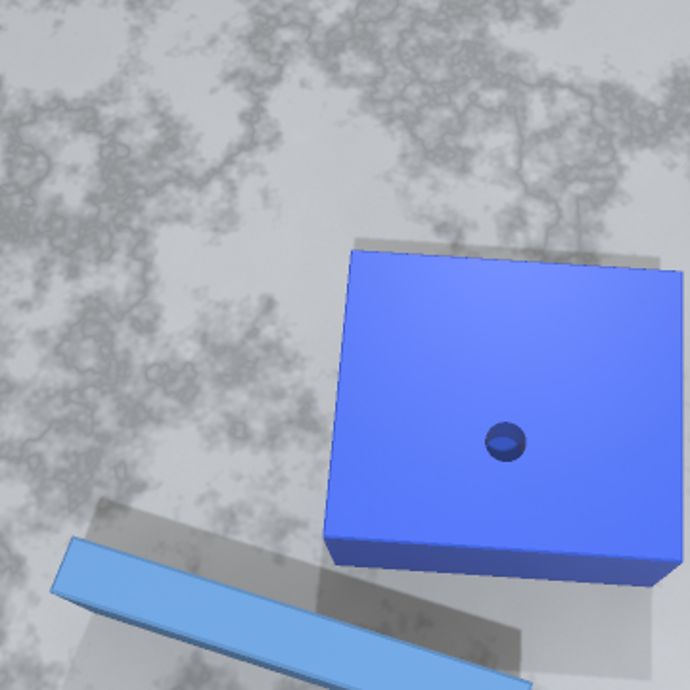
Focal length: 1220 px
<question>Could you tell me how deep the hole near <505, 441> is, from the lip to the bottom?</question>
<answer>13 millimetres</answer>
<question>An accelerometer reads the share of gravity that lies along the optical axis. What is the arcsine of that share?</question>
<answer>71°</answer>
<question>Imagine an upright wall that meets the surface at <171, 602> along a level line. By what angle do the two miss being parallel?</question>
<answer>90°</answer>
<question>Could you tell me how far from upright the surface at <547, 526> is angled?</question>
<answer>90°</answer>
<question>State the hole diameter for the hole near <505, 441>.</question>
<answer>9 millimetres</answer>
